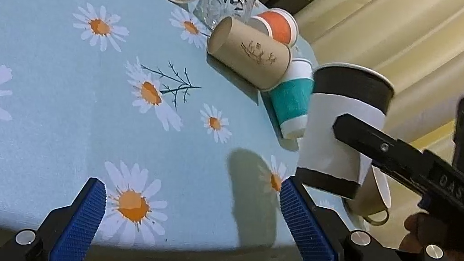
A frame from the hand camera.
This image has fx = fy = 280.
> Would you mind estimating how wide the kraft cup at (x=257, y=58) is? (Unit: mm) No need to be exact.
56 mm.
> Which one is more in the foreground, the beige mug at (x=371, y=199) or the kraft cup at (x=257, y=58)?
The kraft cup.
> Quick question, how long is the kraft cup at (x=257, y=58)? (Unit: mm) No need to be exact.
100 mm.
